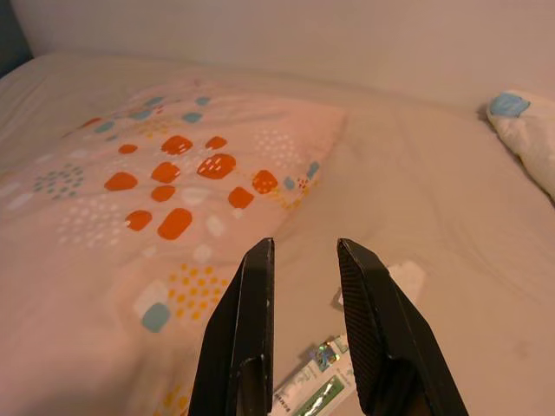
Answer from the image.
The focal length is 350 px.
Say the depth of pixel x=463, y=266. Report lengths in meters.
That's 0.482m.

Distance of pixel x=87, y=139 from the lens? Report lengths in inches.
Its depth is about 16.2in.

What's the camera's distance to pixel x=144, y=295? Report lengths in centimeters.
Close to 29.1cm.

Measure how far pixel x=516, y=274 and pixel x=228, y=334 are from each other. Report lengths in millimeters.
Estimated: 554mm.

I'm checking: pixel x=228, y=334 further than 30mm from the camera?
Yes.

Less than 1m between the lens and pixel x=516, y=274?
Yes.

